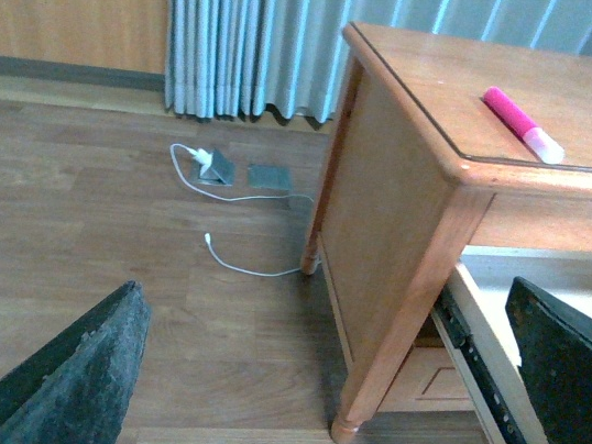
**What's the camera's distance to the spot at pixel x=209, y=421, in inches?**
about 26.9 in

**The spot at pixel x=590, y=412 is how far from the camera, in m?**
about 0.079 m

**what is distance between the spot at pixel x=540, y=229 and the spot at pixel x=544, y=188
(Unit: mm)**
about 65 mm

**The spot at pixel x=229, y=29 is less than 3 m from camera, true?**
yes

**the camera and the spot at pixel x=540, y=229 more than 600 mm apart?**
no

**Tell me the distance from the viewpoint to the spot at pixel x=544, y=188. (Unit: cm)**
about 36.3 cm

